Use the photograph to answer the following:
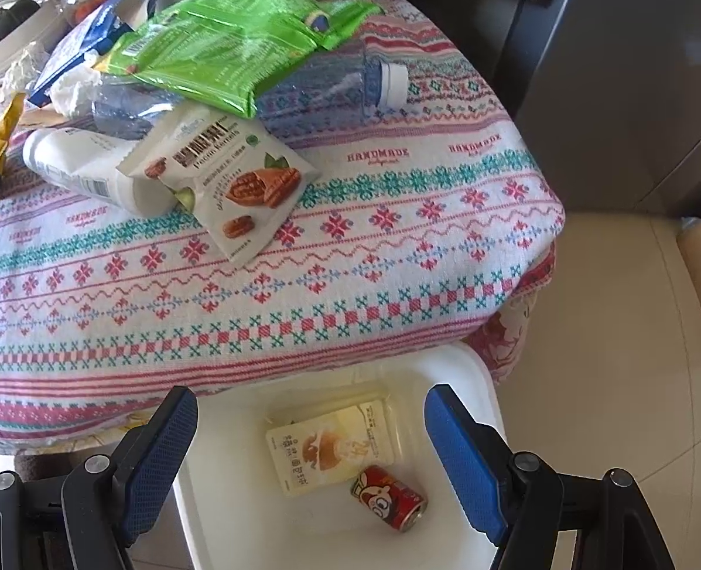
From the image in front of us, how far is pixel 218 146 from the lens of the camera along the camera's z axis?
0.564 feet

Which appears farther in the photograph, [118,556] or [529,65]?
[529,65]

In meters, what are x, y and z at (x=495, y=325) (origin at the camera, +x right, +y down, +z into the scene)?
(0.127, 0.034, 0.296)

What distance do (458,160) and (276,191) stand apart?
12.3 centimetres

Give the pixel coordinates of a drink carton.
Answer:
(334,452)

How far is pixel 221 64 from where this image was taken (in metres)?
0.162

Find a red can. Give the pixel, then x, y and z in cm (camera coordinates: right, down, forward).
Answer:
[389,499], at (5.1, 24.5, 36.1)

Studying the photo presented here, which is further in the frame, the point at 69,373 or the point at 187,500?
the point at 187,500

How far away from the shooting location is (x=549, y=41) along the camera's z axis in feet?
0.819

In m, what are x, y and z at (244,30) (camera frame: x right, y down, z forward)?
(-0.063, -0.164, 0.181)

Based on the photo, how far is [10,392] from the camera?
0.515 ft

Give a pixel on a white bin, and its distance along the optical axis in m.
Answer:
(252, 557), 0.245 m

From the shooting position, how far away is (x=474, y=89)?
0.252m

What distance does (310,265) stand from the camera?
7.67 inches

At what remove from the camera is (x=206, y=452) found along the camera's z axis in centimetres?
24.0

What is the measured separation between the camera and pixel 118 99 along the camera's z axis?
193 millimetres

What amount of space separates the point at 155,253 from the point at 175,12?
0.186 meters

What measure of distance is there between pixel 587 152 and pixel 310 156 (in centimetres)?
42.1

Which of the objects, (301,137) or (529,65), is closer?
(301,137)

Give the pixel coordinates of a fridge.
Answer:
(650, 30)

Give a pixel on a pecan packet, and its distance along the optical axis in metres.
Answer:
(228, 183), 0.174 metres

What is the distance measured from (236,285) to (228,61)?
12.8 cm
